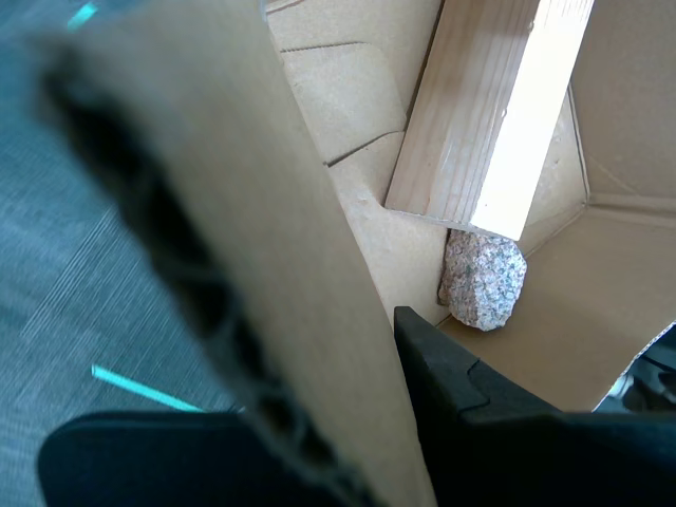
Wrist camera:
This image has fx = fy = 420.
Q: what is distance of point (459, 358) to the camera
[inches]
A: 2.9
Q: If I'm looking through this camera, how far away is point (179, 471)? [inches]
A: 1.4
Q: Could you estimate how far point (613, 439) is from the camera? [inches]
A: 1.4
